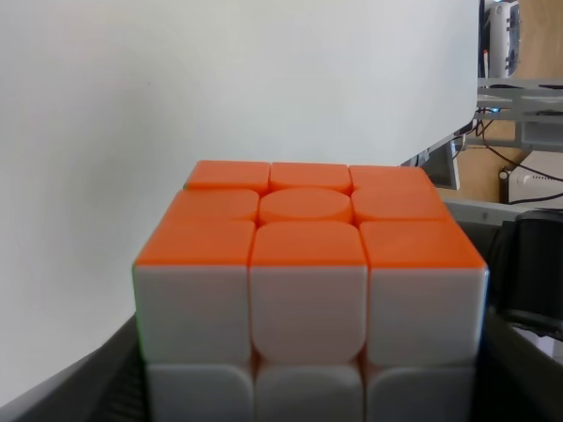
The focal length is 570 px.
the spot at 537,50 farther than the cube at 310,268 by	284 cm
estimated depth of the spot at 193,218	10 cm
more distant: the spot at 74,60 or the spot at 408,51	the spot at 408,51
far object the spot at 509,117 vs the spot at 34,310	the spot at 509,117
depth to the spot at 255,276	8 cm
